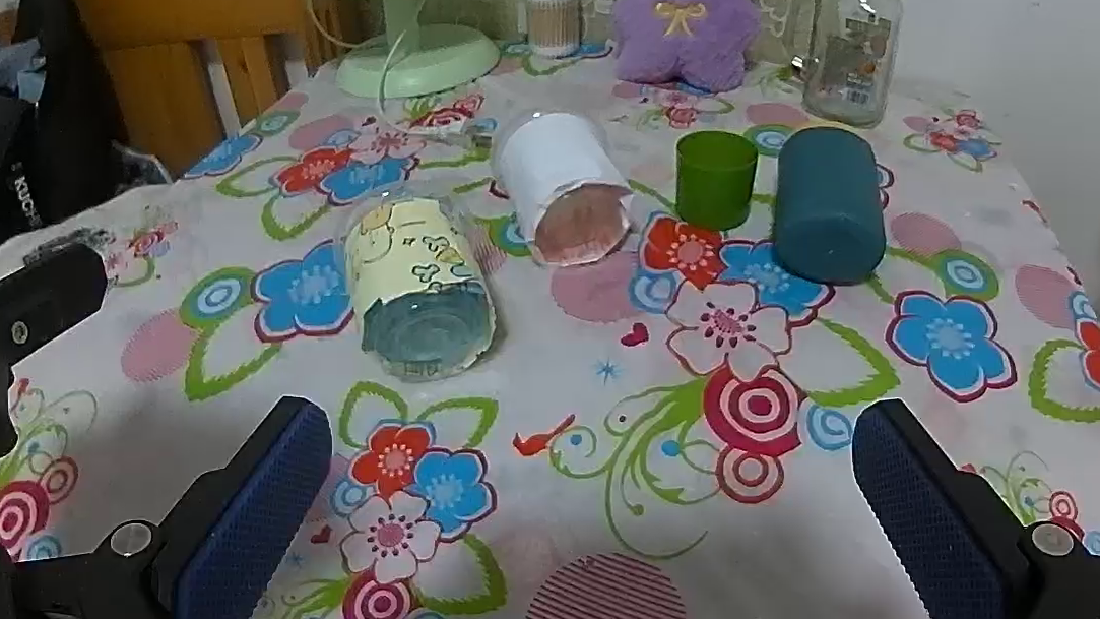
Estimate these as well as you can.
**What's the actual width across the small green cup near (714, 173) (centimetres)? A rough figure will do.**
I'd estimate 5 cm.

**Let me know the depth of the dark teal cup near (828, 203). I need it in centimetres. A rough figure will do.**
The camera is 32 cm from the dark teal cup near (828, 203).

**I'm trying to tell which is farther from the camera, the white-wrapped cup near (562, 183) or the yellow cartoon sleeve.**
The white-wrapped cup is farther.

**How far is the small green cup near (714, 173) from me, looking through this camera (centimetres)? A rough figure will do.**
Approximately 37 cm.

